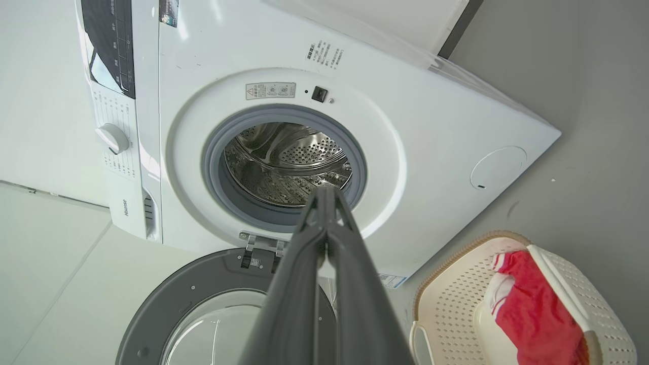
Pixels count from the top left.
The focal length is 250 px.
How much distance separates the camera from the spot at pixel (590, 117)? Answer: about 44.5 cm
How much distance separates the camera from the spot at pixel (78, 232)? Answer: about 140.7 cm
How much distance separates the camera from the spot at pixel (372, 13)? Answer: about 82.9 cm
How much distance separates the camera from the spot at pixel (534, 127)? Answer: about 44.6 cm
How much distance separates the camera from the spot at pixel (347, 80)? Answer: about 38.3 cm
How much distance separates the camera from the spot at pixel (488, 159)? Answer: about 48.8 cm
